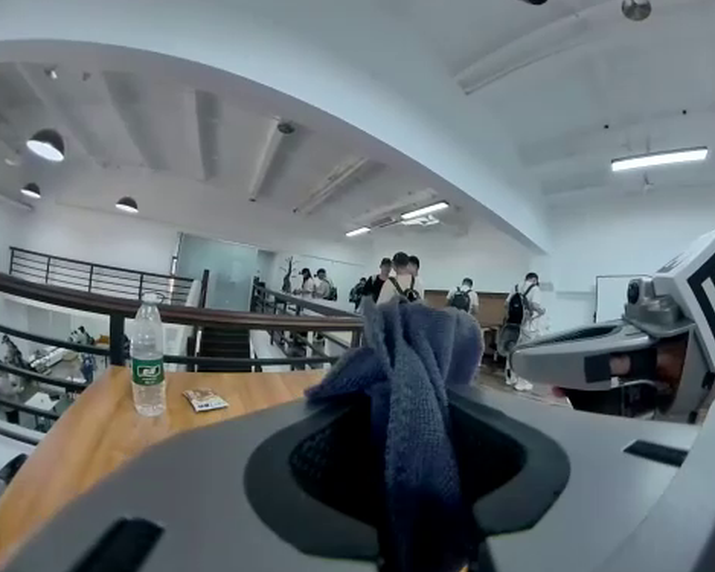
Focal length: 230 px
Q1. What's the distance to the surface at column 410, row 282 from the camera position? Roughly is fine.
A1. 227 centimetres from the camera.

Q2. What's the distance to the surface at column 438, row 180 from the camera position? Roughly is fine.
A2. 166 centimetres from the camera.

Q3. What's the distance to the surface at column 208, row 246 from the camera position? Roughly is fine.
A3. 516 centimetres from the camera.

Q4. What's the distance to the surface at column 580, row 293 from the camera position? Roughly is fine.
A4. 261 centimetres from the camera.

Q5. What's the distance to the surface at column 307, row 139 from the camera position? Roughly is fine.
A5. 339 centimetres from the camera.

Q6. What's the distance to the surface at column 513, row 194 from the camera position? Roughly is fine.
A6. 233 centimetres from the camera.

